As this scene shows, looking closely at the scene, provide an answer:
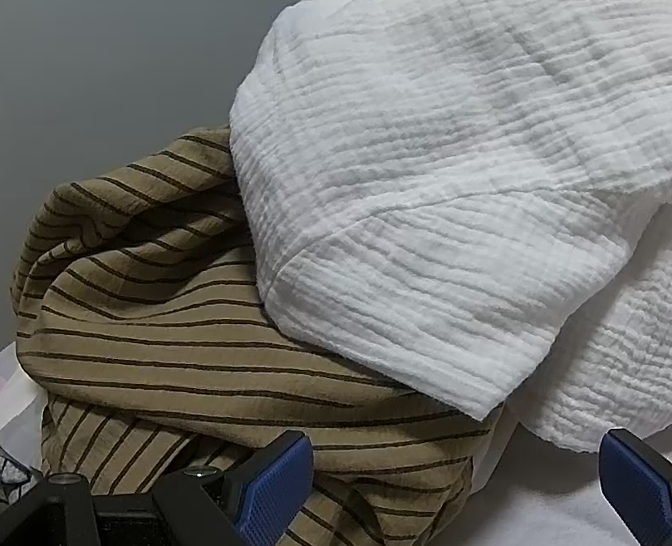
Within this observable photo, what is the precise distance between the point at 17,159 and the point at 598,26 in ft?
4.373

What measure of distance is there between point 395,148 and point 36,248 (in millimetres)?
267

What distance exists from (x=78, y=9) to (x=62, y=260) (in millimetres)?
1159

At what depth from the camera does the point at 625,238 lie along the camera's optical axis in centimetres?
31.1

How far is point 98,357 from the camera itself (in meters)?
0.320

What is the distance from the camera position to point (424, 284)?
0.975ft

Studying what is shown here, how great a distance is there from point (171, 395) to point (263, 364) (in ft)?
0.164

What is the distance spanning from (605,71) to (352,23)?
0.489 feet

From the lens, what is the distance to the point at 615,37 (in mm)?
322

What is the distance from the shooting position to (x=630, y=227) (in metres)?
0.309

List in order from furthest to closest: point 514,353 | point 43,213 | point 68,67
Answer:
point 68,67
point 43,213
point 514,353

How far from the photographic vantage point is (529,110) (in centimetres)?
32.5

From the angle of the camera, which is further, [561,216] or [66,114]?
[66,114]

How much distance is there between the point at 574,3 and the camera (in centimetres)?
32.8

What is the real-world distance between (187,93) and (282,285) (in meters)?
1.350

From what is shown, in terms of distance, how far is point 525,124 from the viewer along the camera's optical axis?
0.326 metres

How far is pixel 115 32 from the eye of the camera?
1.344 meters

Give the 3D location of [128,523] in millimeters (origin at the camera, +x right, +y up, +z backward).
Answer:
(-37, -41, -94)

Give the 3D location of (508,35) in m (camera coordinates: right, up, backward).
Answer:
(0.095, 0.139, -0.330)

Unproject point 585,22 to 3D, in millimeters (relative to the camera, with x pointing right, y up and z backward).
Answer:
(142, 152, -325)

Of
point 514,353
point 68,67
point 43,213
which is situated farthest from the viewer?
point 68,67

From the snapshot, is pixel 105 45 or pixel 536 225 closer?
pixel 536 225

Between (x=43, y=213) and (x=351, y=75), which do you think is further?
(x=43, y=213)
